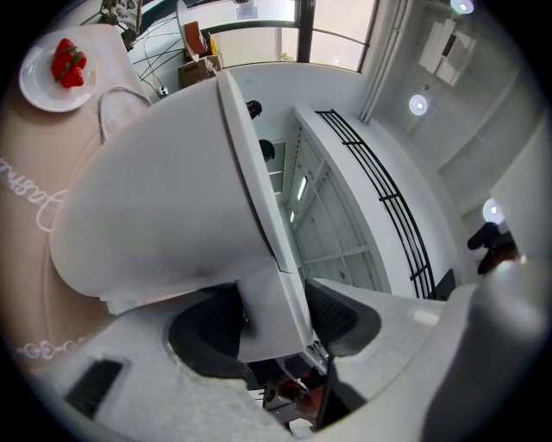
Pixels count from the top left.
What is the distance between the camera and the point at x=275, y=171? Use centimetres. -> ~513.4 centimetres
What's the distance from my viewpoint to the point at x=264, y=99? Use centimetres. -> ~261.0 centimetres
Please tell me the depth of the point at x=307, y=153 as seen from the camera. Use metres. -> ~3.504 metres
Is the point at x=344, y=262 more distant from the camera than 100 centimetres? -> yes
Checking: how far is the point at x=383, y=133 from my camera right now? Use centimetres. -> ~297.8 centimetres
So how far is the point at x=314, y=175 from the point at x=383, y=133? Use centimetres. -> ~281.6 centimetres
